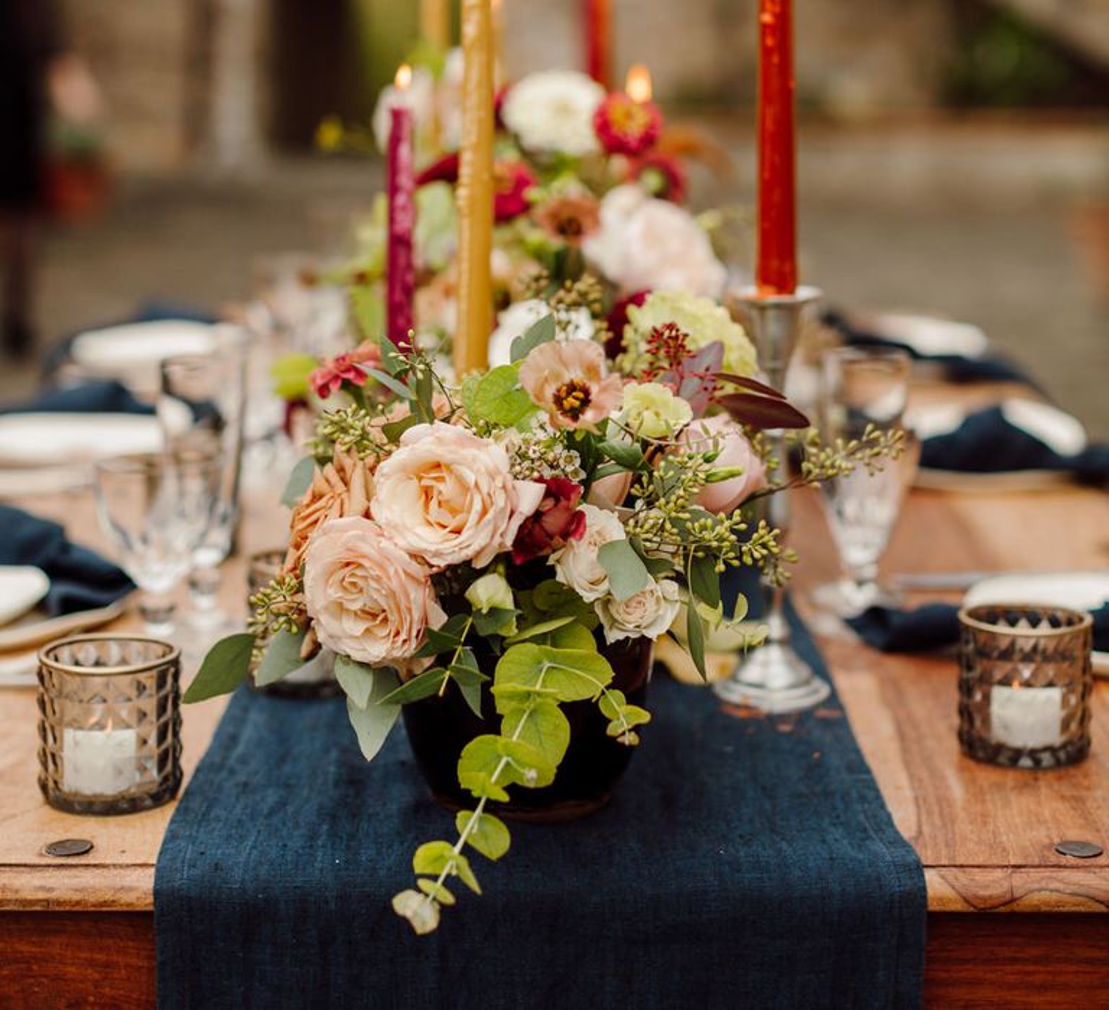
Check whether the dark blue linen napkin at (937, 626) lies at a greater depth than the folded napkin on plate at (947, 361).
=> No.
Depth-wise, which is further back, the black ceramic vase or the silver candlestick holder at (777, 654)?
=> Between the black ceramic vase and the silver candlestick holder at (777, 654), the object deeper in the scene is the silver candlestick holder.
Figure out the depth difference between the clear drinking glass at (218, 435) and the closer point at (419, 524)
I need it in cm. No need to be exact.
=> The offset in depth of the clear drinking glass at (218, 435) relative to the point at (419, 524) is 49 cm.
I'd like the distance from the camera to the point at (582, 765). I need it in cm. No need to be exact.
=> The image puts the point at (582, 765) at a depth of 139 cm.
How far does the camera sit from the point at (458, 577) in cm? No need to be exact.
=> The point at (458, 577) has a depth from the camera of 133 cm.
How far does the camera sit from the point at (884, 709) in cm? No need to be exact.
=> The camera is separated from the point at (884, 709) by 158 cm.
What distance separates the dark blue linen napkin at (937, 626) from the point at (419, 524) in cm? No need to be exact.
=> distance from the dark blue linen napkin at (937, 626) to the point at (419, 524) is roughly 49 cm
